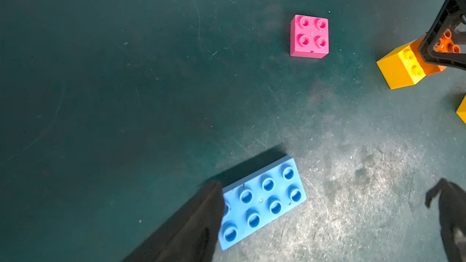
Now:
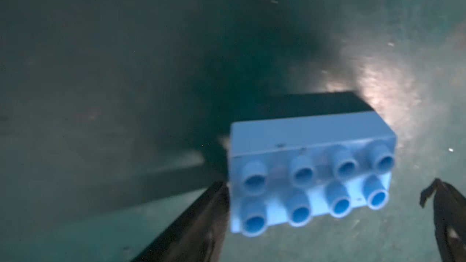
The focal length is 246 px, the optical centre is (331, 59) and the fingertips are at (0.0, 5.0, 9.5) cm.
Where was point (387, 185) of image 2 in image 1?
[300, 186]
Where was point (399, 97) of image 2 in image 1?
[298, 141]
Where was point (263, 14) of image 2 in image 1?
[208, 134]
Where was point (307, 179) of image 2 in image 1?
[251, 198]
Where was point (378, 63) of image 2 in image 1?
[276, 129]
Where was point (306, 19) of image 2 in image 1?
[229, 126]
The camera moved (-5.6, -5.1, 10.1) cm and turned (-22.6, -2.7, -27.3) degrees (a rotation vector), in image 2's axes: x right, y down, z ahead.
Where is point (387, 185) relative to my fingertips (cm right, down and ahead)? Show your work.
In image 1: (300, 186)
Lens distortion: small
With the camera's turn undone = (300, 186) rotated by (22.6, 2.7, 27.3) degrees = (286, 60)
Disparity in y = 60 − 185 = -125 px
Pixels from centre = 60 − 59 = 1 px
Depth = (focal length × move down − pixels from centre × move ahead) / disparity = (246 × (-5.1) − 1 × 10.1) / (-125) = (-1254.6 − 10.1) / (-125) = -1264.7 / (-125) = 10.1 cm
Right of the camera ≈ 2.3 cm
Down from the camera ≈ 4.8 cm
Offset = (right, down, depth) − fingertips = (2.3, 4.8, 10.1) − (0.0, 5.0, 9.5) = (2.3, -0.2, 0.6) cm
Would the fingertips close on that exact spot? maybe
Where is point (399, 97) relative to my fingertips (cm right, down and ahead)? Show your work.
In image 1: (298, 141)
Lens distortion: small
With the camera's turn undone = (298, 141) rotated by (22.6, 2.7, 27.3) degrees = (300, 24)
Disparity in x = 300 − 399 = -99 px
Pixels from centre = 300 − 331 = -31 px
Depth = (focal length × move right − pixels from centre × move ahead) / disparity = (246 × (-5.6) − (-31) × 10.1) / (-99) = (-1377.6 − (-313.1)) / (-99) = -1064.5 / (-99) = 10.8 cm
Right of the camera = (x − centre x) × depth / focal length = (399 − 331) × 10.8 / 246 = 3.0 cm
Down from the camera = (y − centre y) × depth / focal length = (97 − 59) × 10.8 / 246 = 1.7 cm
Offset = (right, down, depth) − fingertips = (3.0, 1.7, 10.8) − (0.0, 5.0, 9.5) = (3.0, -3.3, 1.3) cm
Would the fingertips close on that exact spot? no
